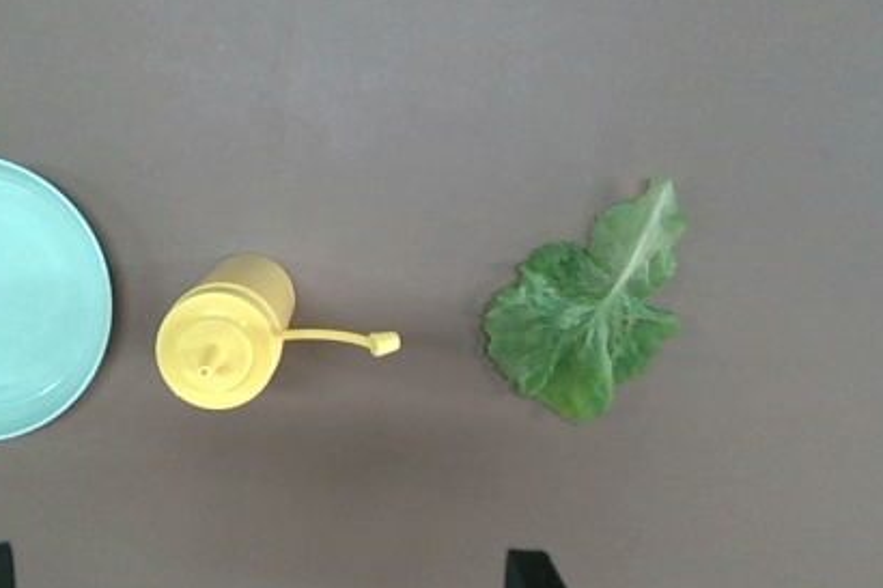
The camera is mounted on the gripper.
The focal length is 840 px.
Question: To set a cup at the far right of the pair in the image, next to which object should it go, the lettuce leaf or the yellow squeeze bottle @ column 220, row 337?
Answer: the lettuce leaf

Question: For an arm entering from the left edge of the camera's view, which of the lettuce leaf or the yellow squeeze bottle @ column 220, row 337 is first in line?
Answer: the yellow squeeze bottle

